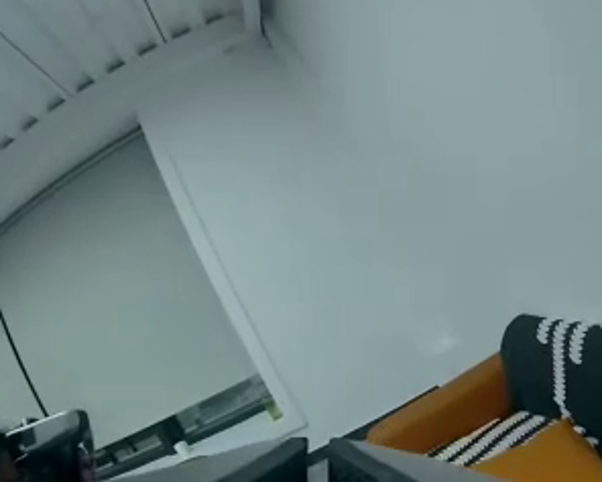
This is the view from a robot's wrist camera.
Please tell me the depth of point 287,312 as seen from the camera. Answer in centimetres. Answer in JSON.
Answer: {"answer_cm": 160.6}
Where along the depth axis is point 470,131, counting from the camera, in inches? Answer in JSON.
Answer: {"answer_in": 31.0}
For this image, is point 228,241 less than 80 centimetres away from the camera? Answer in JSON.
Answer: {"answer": false}
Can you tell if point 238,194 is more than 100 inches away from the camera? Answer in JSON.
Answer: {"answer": false}
